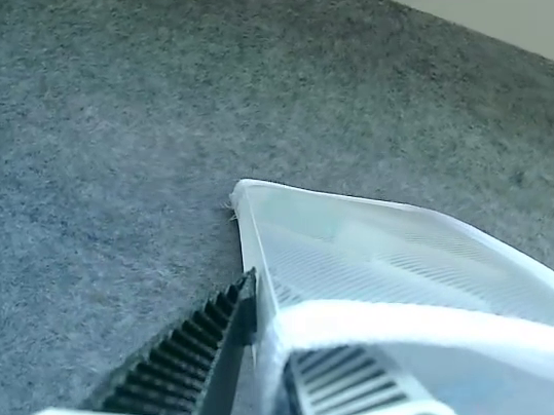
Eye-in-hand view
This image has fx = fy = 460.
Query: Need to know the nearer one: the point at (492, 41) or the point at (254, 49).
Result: The point at (254, 49).
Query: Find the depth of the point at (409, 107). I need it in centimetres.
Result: Roughly 38.8 cm.
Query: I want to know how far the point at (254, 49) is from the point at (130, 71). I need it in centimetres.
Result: Roughly 10.3 cm.
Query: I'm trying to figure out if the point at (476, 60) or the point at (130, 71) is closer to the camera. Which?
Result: The point at (130, 71).
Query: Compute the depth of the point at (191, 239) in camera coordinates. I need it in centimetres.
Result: Roughly 29.1 cm.
